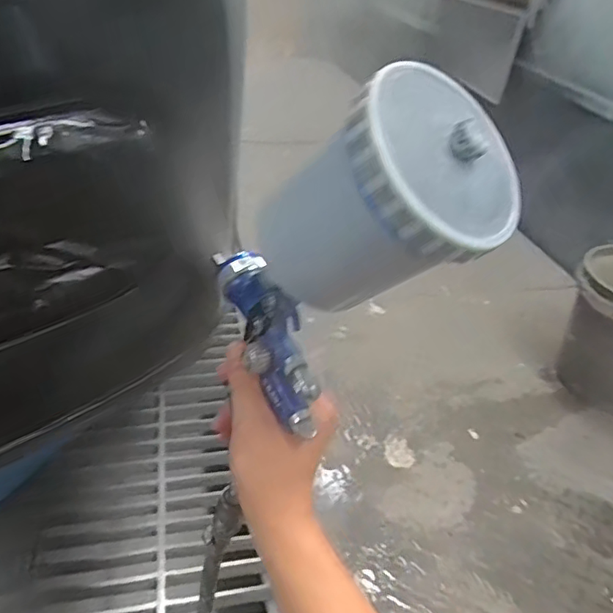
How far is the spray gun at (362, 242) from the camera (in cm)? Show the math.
Endpoints: (487, 112), (246, 358)
True size ≈ 20.3 cm
Apparent size = √((487 - 246)² + (358 - 112)²) = 344 px
Focal length ≈ 570 px
Depth = focal length · true size / apparent size = 570 · 20.3 / 344 = 33.6 cm
